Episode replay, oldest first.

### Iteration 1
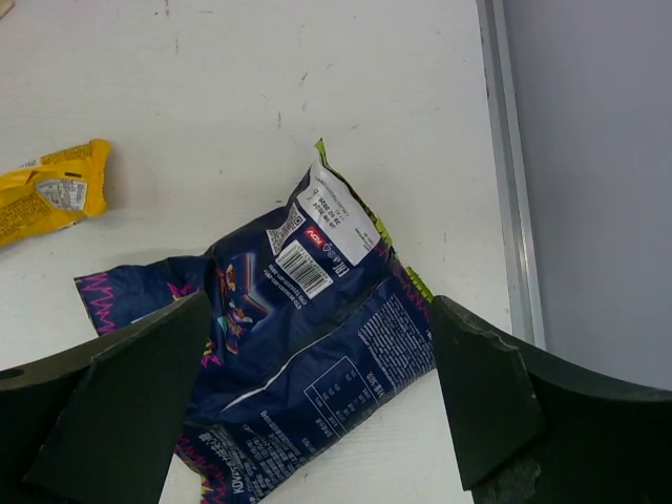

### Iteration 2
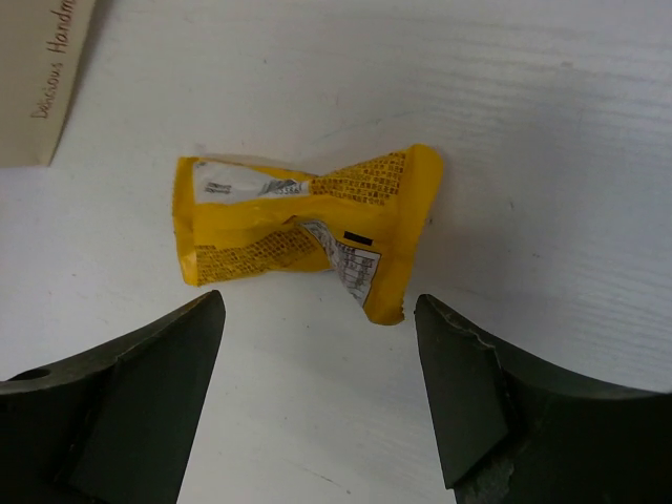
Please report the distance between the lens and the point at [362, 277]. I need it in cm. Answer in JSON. {"answer_cm": 14.0}
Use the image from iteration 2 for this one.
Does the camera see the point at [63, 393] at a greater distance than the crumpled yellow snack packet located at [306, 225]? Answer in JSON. {"answer": false}
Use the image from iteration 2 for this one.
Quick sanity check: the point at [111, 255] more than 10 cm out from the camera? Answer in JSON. {"answer": true}
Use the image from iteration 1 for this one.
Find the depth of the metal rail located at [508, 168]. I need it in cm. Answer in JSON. {"answer_cm": 37.3}
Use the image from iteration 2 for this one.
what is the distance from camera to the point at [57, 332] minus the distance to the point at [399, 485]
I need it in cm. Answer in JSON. {"answer_cm": 9.9}
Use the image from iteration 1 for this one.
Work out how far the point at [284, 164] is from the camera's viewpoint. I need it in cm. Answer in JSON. {"answer_cm": 33.7}
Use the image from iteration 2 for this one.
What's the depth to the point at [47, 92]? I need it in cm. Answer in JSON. {"answer_cm": 21.3}
